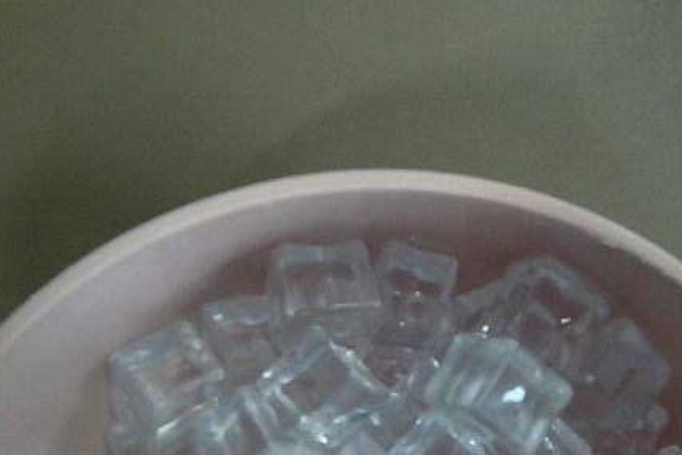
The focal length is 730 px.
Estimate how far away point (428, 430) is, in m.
0.174
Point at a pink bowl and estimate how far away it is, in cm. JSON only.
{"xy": [10, 451], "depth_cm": 16.6}
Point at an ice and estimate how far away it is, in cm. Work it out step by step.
Location: (490, 376)
Edge pixels: (445, 356), (552, 419)
Apparent span = √((552 − 445)² + (419 − 356)²) = 124 px
True span ≈ 2.9 cm
Distance = focal length × true span ÷ apparent span = 730 × 2.9 ÷ 124 = 17.1 cm
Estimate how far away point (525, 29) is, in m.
0.226
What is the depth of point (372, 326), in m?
0.189
